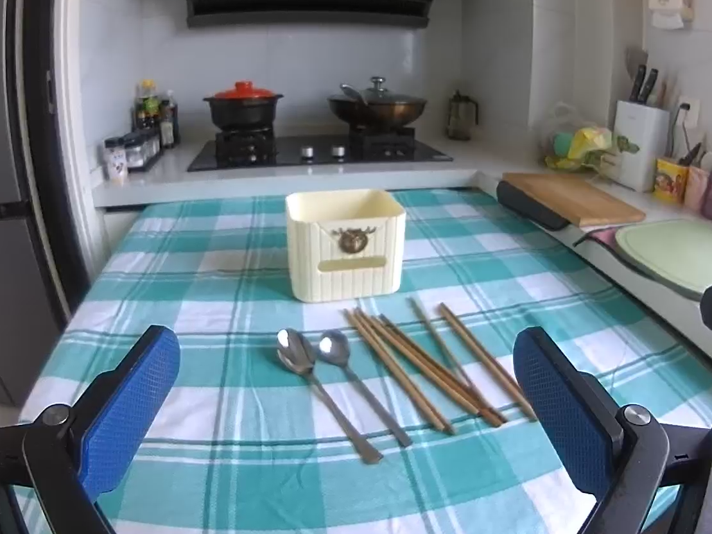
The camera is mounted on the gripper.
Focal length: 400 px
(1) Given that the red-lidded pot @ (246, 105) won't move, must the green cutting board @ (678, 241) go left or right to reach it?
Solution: left
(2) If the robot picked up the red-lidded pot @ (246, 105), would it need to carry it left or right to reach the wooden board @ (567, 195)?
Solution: right
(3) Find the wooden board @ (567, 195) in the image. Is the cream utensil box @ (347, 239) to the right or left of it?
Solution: left
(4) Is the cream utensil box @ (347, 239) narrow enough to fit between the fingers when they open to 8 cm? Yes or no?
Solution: no
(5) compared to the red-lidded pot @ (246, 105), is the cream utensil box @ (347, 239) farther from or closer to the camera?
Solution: closer
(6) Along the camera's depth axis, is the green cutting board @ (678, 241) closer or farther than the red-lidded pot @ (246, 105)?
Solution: closer
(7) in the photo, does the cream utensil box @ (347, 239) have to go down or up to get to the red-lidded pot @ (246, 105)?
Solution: up
